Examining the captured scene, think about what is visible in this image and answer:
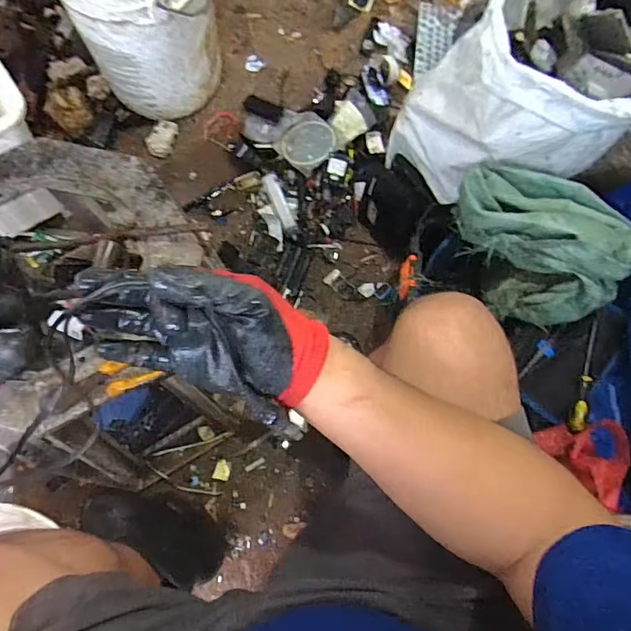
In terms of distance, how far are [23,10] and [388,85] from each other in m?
0.883

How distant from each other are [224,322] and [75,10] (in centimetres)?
81.5

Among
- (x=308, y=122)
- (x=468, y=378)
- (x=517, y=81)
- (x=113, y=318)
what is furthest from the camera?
(x=308, y=122)

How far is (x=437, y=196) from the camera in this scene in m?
0.843

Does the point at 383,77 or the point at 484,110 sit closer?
the point at 484,110

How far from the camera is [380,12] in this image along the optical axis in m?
1.249

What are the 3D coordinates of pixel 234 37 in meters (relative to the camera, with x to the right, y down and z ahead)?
(-0.197, -0.645, 1.155)

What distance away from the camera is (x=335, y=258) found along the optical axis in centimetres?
99.4

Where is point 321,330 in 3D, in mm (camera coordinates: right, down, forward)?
(3, 13, 353)

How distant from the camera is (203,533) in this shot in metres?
0.817

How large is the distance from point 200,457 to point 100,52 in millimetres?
789

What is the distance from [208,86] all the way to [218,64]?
0.244 ft

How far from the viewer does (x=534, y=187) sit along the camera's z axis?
0.706 m

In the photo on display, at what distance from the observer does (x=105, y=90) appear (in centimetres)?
108.3

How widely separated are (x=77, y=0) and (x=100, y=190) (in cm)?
39.6

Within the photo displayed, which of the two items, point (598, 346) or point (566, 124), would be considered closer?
point (566, 124)

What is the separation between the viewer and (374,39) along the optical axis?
1.220 meters

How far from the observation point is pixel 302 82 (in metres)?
1.144

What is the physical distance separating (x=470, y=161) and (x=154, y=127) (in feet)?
2.326

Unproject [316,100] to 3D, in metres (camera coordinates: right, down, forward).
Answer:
(-0.004, -0.491, 1.139)

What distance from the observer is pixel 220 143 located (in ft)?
3.587

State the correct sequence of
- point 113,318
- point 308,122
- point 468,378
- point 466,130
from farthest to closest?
point 308,122, point 466,130, point 468,378, point 113,318

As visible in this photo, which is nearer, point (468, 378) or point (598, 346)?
point (468, 378)
